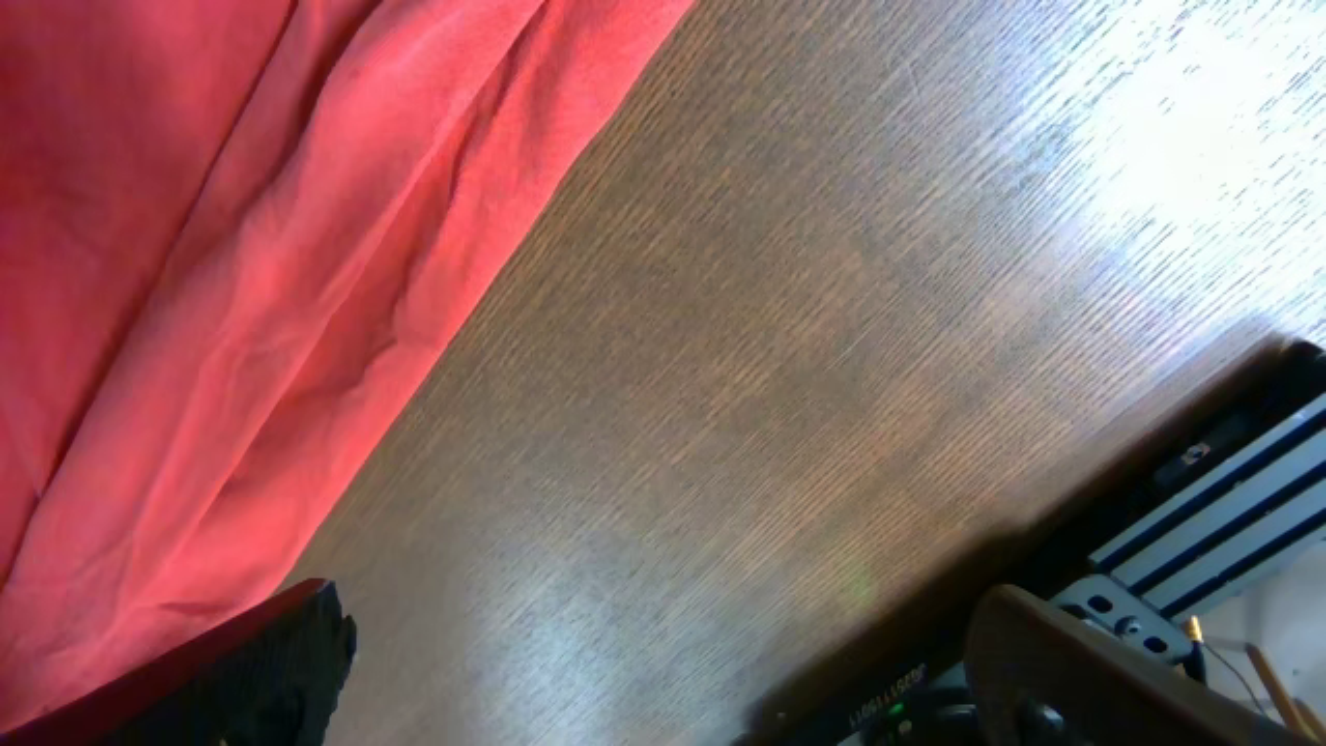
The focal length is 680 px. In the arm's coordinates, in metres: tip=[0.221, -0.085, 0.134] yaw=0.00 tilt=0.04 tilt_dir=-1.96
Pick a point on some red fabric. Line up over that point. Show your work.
Red fabric: pixel (282, 164)
Spot straight below the gripper: (666, 280)
Offset right in the image ≈ -0.112 m
Offset up in the image ≈ 0.040 m
Image right, in the arm's axes = (cos(yaw), sin(yaw)) = (cos(0.00), sin(0.00)) = (1.000, 0.000)
Image up, in the arm's axes = (-sin(yaw), cos(yaw)) = (0.000, 1.000)
Move = offset right × image right + offset up × image up = -0.112 × (1.000, 0.000) + 0.040 × (0.000, 1.000) = (-0.112, 0.040) m
Goal = tip + move = (0.221, -0.085) + (-0.112, 0.040) = (0.109, -0.045) m
Distance to move = √((-0.112)² + 0.040²) = 0.119 m
Lined up before moving (within 0.02 m)? 0.119 ≥ 0.02, so no
